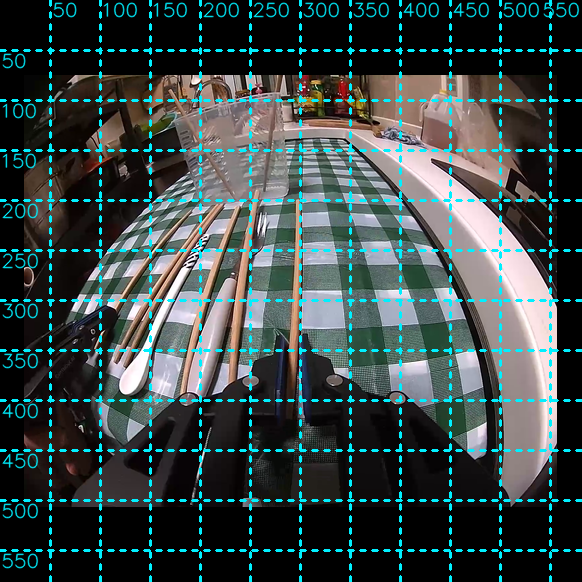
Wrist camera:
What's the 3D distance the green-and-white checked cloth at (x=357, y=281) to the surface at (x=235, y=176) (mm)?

218 millimeters.

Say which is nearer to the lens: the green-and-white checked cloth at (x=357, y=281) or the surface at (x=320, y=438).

The surface at (x=320, y=438).

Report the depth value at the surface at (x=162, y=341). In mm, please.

138 millimeters.

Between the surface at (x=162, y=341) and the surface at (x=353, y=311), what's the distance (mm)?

151 millimeters.

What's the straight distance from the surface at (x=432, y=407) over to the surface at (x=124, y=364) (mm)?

230 millimeters.

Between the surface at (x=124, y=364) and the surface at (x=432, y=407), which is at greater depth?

The surface at (x=124, y=364).

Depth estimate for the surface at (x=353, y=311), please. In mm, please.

142 millimeters.

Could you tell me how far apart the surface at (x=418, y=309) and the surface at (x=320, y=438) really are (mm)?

115 millimeters.

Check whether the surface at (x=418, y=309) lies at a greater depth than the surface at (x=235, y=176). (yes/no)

No.

